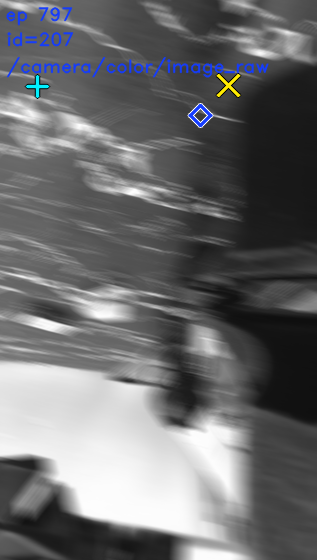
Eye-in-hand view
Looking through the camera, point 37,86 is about 19 cm away.
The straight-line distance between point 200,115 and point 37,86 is 11 cm.
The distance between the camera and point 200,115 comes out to 20 cm.
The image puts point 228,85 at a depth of 19 cm.
